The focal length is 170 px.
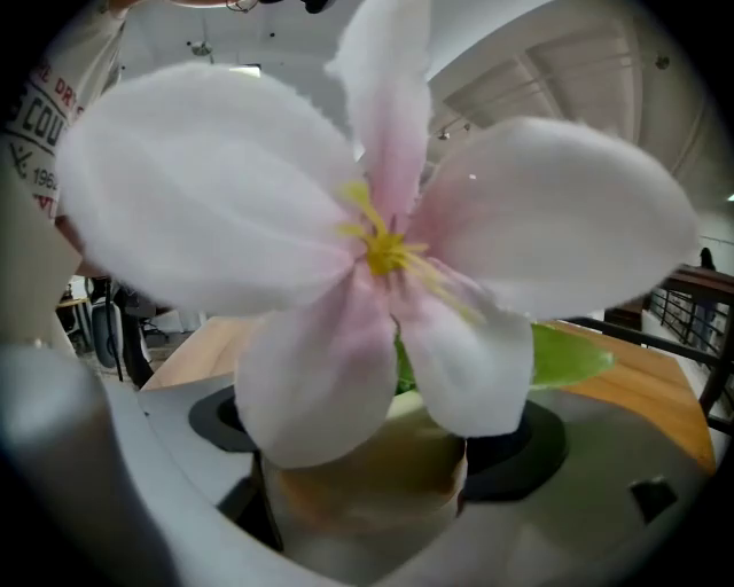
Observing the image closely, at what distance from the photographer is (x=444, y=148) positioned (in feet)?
10.804

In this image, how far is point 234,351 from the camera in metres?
0.306
